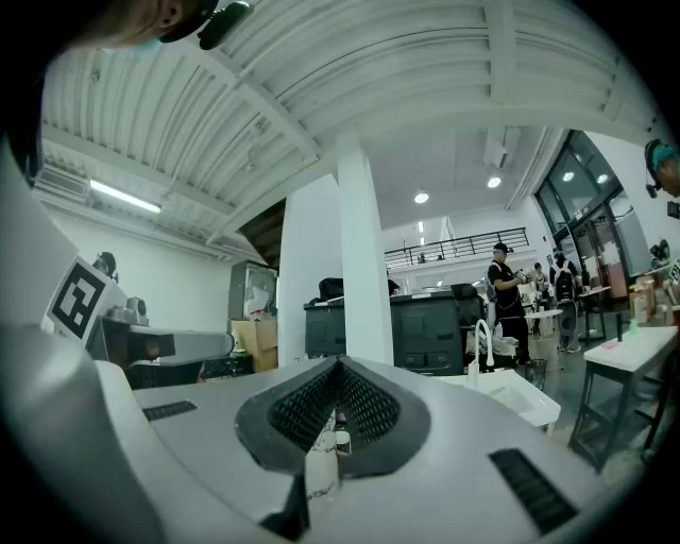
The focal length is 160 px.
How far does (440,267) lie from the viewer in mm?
5505

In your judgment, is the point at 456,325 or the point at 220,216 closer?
the point at 456,325

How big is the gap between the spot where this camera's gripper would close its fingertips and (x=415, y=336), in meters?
1.119

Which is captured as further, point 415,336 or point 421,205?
point 421,205

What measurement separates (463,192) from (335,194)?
4.663 m

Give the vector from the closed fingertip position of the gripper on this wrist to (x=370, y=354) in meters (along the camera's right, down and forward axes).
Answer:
(0.155, 0.354, 0.656)

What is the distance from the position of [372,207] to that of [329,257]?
138.1 cm

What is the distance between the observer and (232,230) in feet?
7.696

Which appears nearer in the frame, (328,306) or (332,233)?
(328,306)

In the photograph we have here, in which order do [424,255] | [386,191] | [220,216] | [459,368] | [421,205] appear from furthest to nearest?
[424,255], [421,205], [386,191], [220,216], [459,368]

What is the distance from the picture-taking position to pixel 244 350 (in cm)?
132.1

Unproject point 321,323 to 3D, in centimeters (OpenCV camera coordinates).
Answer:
(-16.5, 40.9, 130.1)

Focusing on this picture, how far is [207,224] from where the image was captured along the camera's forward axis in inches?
95.74

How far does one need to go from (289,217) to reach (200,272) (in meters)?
2.687

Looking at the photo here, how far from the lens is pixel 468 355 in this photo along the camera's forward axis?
1.046m

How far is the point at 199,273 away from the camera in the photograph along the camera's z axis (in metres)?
2.731

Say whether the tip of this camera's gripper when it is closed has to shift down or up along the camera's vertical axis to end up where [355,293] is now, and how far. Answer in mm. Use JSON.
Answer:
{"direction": "down", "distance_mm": 53}

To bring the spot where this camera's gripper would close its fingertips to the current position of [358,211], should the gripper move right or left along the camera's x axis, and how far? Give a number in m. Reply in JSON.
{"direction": "right", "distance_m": 0.118}

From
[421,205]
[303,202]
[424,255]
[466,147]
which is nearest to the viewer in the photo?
[303,202]

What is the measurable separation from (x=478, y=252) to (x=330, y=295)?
621.5cm

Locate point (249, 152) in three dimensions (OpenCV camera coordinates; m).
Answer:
(-0.997, -1.326, 1.349)

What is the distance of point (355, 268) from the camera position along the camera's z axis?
909 millimetres

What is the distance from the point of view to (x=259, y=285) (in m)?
2.143

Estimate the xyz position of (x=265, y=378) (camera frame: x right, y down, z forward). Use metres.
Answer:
(-0.040, 0.055, 0.072)

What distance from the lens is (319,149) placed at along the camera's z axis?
1.408m

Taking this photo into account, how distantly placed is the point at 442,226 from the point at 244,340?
284.24 inches

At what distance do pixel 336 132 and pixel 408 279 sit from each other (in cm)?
159.3
